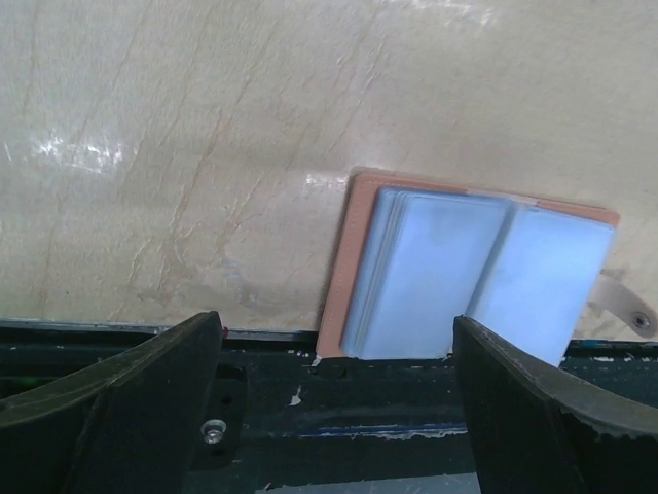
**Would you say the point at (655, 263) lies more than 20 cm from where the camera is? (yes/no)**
Yes

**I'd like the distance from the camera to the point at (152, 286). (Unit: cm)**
20.9

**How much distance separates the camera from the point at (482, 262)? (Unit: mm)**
228

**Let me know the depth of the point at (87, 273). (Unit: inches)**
7.9

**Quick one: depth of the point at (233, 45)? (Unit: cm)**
16.8

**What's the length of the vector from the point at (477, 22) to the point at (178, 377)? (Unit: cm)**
17.5

